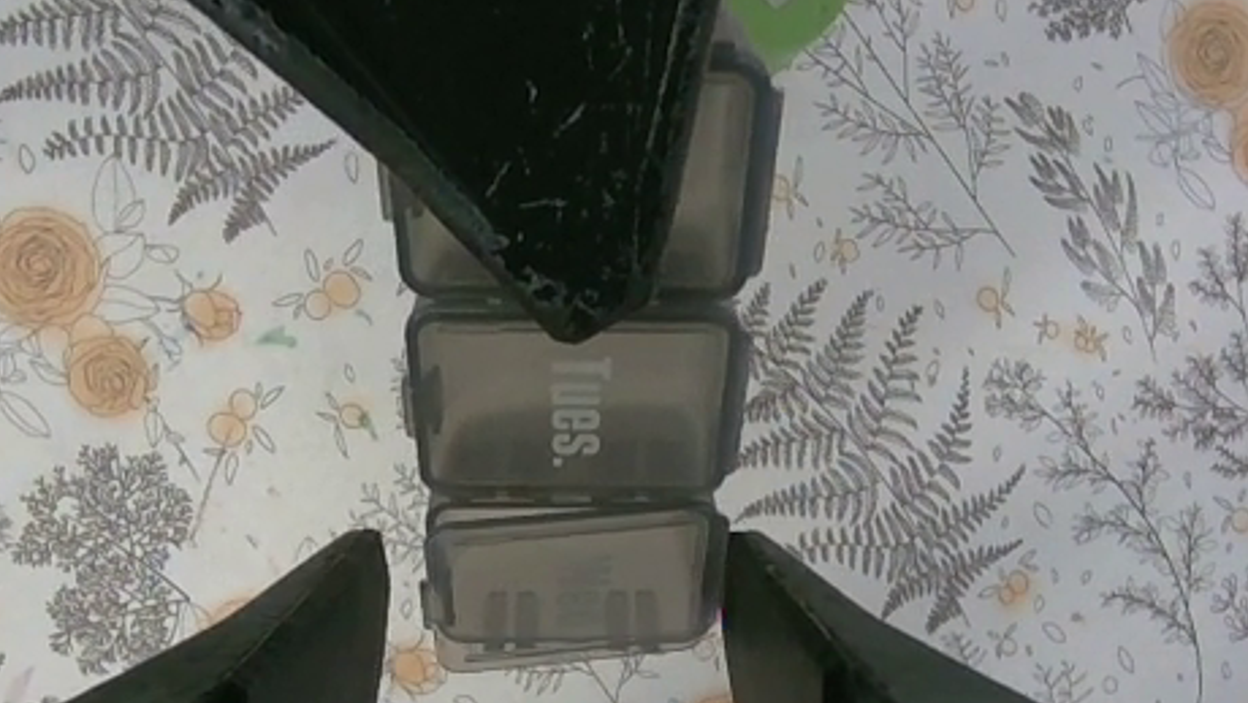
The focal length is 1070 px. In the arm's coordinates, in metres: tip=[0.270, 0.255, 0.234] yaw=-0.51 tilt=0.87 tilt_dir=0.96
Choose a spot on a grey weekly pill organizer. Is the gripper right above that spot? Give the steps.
Grey weekly pill organizer: at (522, 413)
Where the gripper would land: (546, 562)
Error right in the image ≈ -0.005 m
Error up in the image ≈ 0.021 m
Image right, in the arm's axes = (cos(yaw), sin(yaw)) = (cos(-0.51), sin(-0.51)) = (0.873, -0.488)
Image up, in the arm's axes = (-sin(yaw), cos(yaw)) = (0.488, 0.873)
Move = error right * image right + error up * image up = -0.005 * (0.873, -0.488) + 0.021 * (0.488, 0.873) = (0.006, 0.021) m
Goal = tip + move = (0.270, 0.255) + (0.006, 0.021) = (0.276, 0.276) m
Distance to move = sqrt(0.006^2 + 0.021^2) = 0.022 m
Lined up (within 0.02 m)? 0.022 >= 0.02, so no
